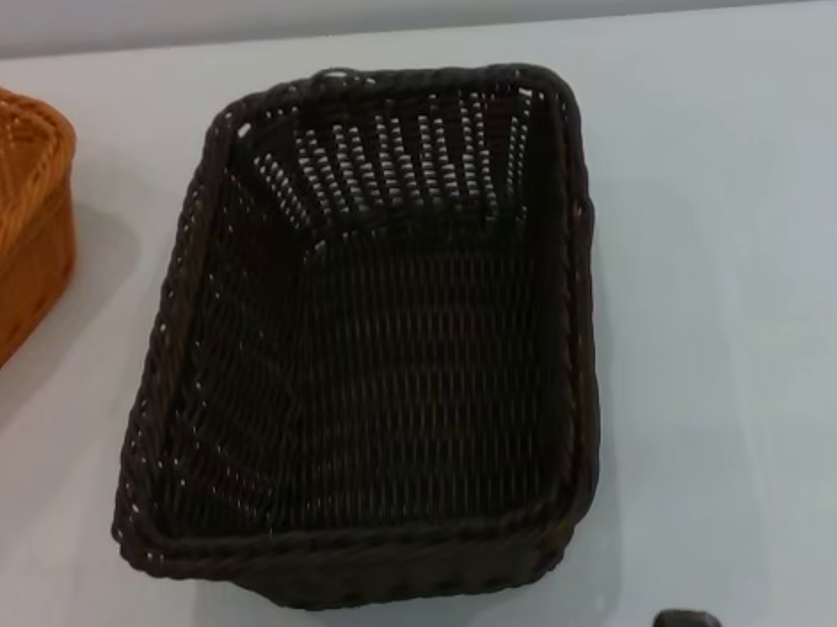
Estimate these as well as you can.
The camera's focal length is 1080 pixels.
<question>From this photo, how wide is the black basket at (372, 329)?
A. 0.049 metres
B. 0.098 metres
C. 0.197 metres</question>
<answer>C</answer>
